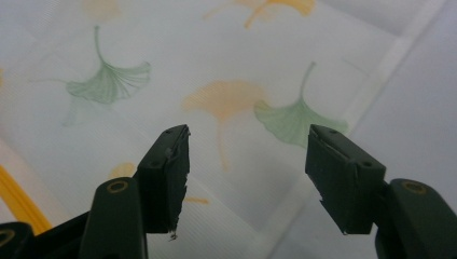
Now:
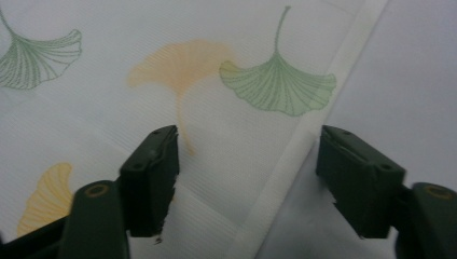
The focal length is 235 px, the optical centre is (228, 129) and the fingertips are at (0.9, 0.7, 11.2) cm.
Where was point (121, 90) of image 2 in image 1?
[176, 112]
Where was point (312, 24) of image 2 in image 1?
[332, 78]
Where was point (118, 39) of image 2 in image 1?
[178, 72]
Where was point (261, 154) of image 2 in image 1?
[278, 178]
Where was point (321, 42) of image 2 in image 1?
[339, 94]
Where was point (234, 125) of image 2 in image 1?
[260, 152]
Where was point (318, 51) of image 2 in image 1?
[335, 101]
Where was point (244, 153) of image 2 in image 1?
[265, 176]
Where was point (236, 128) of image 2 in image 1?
[261, 155]
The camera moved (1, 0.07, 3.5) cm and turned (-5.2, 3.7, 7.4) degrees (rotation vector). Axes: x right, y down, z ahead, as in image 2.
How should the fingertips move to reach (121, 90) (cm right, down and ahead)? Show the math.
In image 1: (176, 112)
Lens distortion: small
Corrected for the turn = (176, 112) rotated by (5.2, -3.7, -7.4) degrees = (156, 98)
Disparity in x = 156 - 121 = 35 px
Pixels from centre = 156 - 228 = -72 px
Depth = (focal length × move right - pixels from centre × move ahead) / disparity = (235 × 1 - (-72) × 3.5) / 35 = (235 - (-252)) / 35 = 487 / 35 = 13.9 cm
Right of the camera = (x - centre x) × depth / focal length = (121 - 228) × 13.9 / 235 = -6.3 cm
Down from the camera = (y - centre y) × depth / focal length = (90 - 129) × 13.9 / 235 = -2.3 cm
Offset = (right, down, depth) - fingertips = (-6.3, -2.3, 13.9) - (0.9, 0.7, 11.2) = (-7.2, -3.0, 2.7) cm
Between the fingers? no
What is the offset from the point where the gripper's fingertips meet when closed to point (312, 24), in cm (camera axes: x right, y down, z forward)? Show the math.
In image 1: (332, 78)
Lens distortion: small
Corrected for the turn = (332, 78) rotated by (5.2, -3.7, -7.4) degrees = (308, 45)
Disparity in y = 45 - 24 = 21 px
Pixels from centre = 45 - 129 = -84 px
Depth = (focal length × move down - pixels from centre × move ahead) / disparity = (235 × 0.07 - (-84) × 3.5) / 21 = (16.45 - (-294)) / 21 = 310.45 / 21 = 14.8 cm
Right of the camera = (x - centre x) × depth / focal length = (312 - 228) × 14.8 / 235 = 5.3 cm
Down from the camera = (y - centre y) × depth / focal length = (24 - 129) × 14.8 / 235 = -6.6 cm
Offset = (right, down, depth) - fingertips = (5.3, -6.6, 14.8) - (0.9, 0.7, 11.2) = (4.4, -7.3, 3.6) cm
Between the fingers? no
